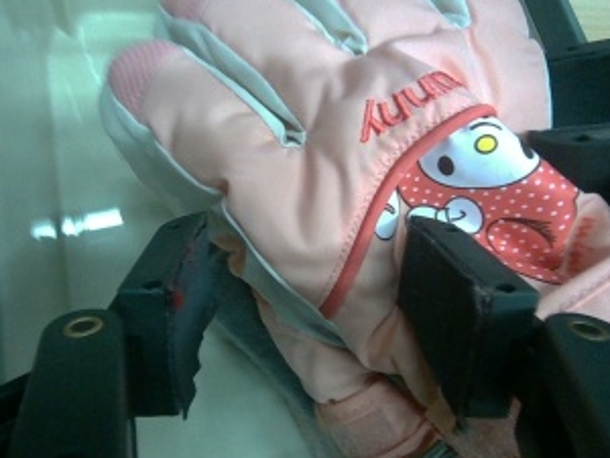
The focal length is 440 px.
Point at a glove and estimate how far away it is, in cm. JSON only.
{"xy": [312, 110], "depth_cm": 10.4}
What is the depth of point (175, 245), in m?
0.09
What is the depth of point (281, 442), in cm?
16.7
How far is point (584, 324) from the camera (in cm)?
6.2
